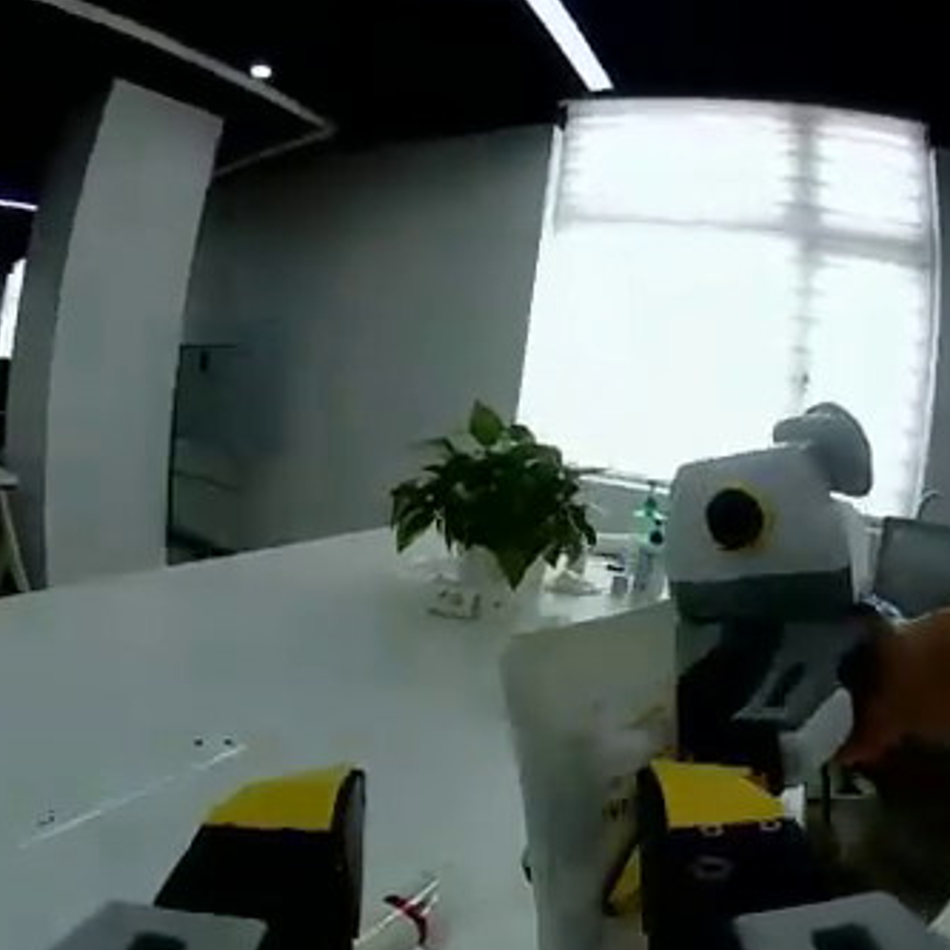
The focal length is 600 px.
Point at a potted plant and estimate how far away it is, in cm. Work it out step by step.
Position in the image: (500, 492)
Edges: (457, 555), (553, 446)
Apparent size = √((553 - 457)² + (555 - 446)²) = 145 px
True size ≈ 26.9 cm
Depth = focal length · true size / apparent size = 600 · 26.9 / 145 = 111.3 cm
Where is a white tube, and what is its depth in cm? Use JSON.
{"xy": [403, 928], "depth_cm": 33.3}
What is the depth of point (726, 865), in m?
0.069
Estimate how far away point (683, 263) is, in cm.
225.4
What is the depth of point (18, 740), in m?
0.455
